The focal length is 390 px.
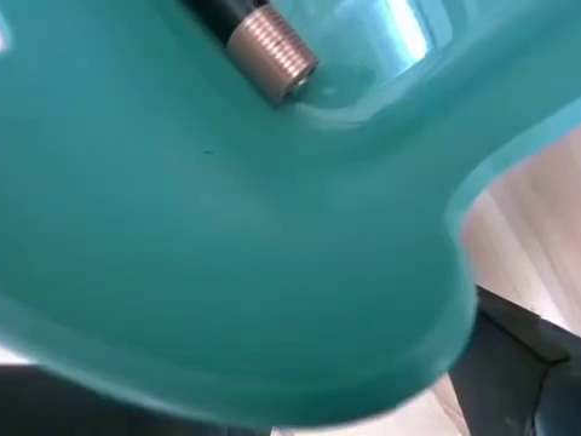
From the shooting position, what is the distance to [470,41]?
0.085 m

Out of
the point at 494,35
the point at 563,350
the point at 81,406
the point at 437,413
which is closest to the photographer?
the point at 81,406

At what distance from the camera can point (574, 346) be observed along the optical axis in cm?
6.1

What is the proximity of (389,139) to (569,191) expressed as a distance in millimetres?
51

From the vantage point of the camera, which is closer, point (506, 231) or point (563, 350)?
point (563, 350)

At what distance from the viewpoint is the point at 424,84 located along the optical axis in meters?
0.088

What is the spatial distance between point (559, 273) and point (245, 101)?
9.2cm

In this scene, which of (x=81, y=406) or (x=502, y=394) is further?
(x=502, y=394)

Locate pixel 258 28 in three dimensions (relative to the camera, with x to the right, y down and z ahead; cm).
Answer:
(-0.7, -4.0, 8.4)

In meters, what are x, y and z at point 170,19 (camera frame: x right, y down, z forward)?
(-0.026, -0.042, 0.087)

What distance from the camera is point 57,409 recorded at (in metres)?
0.038

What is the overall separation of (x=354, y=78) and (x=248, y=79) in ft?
0.081

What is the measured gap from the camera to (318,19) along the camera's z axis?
0.299 ft

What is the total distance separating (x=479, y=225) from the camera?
98 millimetres

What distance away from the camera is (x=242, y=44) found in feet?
0.282

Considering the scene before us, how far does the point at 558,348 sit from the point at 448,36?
2.69 inches

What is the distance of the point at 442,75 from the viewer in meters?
0.086

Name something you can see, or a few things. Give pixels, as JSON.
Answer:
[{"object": "tray wall", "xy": [173, 242]}]
